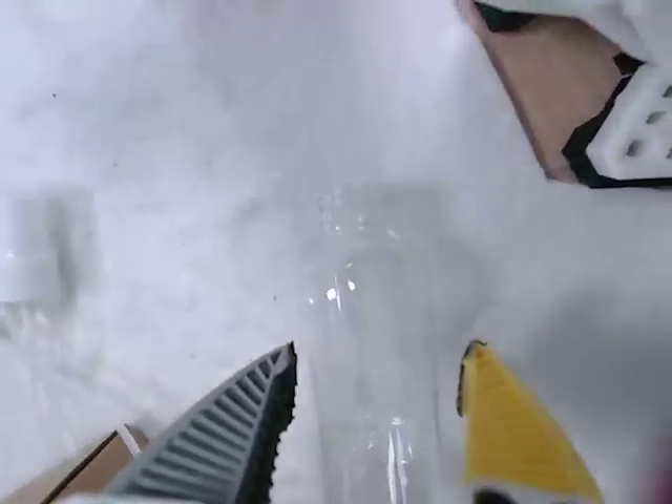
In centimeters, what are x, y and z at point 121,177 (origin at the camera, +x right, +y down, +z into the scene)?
(-8.0, -2.8, 17.7)

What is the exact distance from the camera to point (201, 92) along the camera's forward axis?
162 mm

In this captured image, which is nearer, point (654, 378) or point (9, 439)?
point (654, 378)

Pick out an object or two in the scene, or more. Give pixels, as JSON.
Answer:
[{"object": "uncapped clear bottle", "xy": [366, 263]}]

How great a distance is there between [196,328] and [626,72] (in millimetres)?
167

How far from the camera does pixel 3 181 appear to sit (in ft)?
0.61

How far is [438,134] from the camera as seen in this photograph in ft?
0.49

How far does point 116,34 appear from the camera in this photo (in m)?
0.16

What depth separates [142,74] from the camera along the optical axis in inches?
6.47

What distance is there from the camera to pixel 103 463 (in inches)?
6.94

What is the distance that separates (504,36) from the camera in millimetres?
137

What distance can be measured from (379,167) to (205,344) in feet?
0.33

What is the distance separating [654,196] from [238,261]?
13.8cm

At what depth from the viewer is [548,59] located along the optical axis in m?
0.14

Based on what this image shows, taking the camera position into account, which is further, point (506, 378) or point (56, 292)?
point (56, 292)

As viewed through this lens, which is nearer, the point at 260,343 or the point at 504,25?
the point at 504,25

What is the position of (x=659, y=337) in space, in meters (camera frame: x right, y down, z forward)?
(0.105, 0.028, 0.154)

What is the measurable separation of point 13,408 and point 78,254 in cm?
9.4
